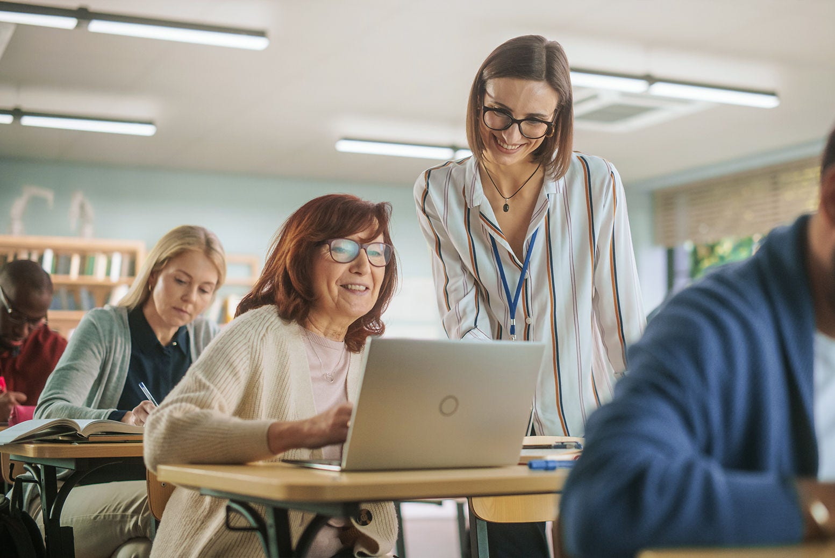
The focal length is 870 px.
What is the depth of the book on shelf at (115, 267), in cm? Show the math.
Edge pixels: (117, 251), (114, 282)
Real size across the line of sight ≈ 29.2 cm
Size in the image = sqrt((117 - 114)^2 + (282 - 251)^2) = 31 px
Distance from the camera = focal length * real size / size in the image = 870 * 29.2 / 31 = 819.5 cm
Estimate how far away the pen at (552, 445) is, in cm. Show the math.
Edge pixels: (522, 445), (582, 444)
Real size across the line of sight ≈ 10.8 cm
Size in the image = sqrt((582 - 522)^2 + (445 - 444)^2) = 60 px
Distance from the camera = focal length * real size / size in the image = 870 * 10.8 / 60 = 156.6 cm
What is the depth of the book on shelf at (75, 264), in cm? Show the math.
Edge pixels: (76, 253), (73, 279)
Real size across the line of sight ≈ 24.8 cm
Size in the image = sqrt((76 - 73)^2 + (279 - 253)^2) = 26 px
Distance from the camera = focal length * real size / size in the image = 870 * 24.8 / 26 = 829.8 cm
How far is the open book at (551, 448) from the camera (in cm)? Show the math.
Edge pixels: (521, 450), (582, 450)
Real size across the line of sight ≈ 10.8 cm
Size in the image = 582 - 521 = 61 px
Distance from the camera = focal length * real size / size in the image = 870 * 10.8 / 61 = 154.0 cm
